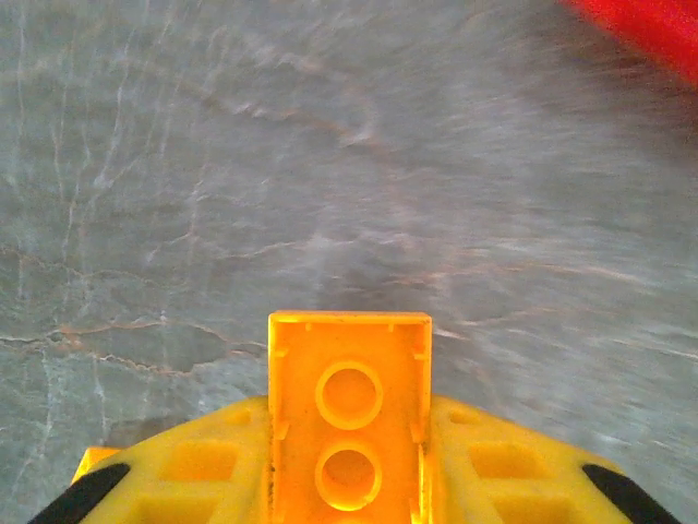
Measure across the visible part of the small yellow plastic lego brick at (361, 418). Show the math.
Physical size ≈ 3.0 cm
Opposite edges: (271, 418), (429, 418)
Apparent size = 429 − 271 = 158 px
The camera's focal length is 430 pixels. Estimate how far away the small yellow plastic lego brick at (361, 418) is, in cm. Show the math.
Depth = focal length × physical size / apparent size = 430 × 3.0 / 158 = 8.2 cm
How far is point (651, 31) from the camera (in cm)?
11.1
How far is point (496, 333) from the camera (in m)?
0.138
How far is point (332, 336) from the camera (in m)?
0.083
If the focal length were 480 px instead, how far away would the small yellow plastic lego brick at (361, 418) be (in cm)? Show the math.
Depth = focal length × physical size / apparent size = 480 × 3.0 / 158 = 9.1 cm
